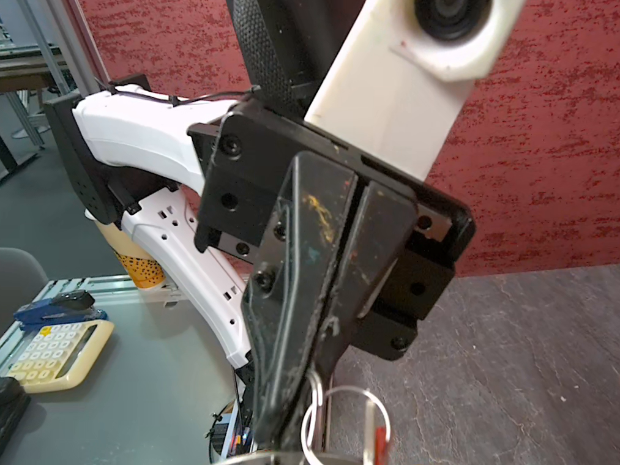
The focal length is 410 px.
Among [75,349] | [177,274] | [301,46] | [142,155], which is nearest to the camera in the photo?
[301,46]

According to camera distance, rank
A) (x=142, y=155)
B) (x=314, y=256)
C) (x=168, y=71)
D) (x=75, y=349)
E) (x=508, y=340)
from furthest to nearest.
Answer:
(x=75, y=349) → (x=168, y=71) → (x=508, y=340) → (x=142, y=155) → (x=314, y=256)

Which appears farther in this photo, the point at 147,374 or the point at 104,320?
the point at 104,320

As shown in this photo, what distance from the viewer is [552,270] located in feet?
2.248

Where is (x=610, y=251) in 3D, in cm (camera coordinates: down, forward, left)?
(3.2, 71.7, -57.3)

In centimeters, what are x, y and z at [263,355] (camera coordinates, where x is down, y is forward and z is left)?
(3.4, 12.4, 1.3)

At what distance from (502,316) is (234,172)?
1.963 ft

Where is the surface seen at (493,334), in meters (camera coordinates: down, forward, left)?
(0.149, 0.599, -0.284)

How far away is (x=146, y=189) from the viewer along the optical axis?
464mm

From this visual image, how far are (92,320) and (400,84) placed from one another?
2.497 feet

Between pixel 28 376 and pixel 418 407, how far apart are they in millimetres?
583

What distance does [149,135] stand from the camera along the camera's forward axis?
1.110 feet

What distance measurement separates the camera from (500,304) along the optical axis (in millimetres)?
646

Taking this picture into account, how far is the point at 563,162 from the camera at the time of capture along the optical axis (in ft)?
2.112

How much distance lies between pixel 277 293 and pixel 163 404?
54.5 cm

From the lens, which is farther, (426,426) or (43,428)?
(43,428)

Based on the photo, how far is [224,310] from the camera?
44.5 cm

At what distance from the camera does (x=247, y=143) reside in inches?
5.65

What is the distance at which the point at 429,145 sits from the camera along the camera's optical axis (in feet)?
0.493

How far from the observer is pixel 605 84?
0.577 meters

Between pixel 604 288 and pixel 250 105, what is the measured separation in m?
0.715

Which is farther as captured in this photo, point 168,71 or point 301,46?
point 168,71

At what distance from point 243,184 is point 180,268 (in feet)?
1.046
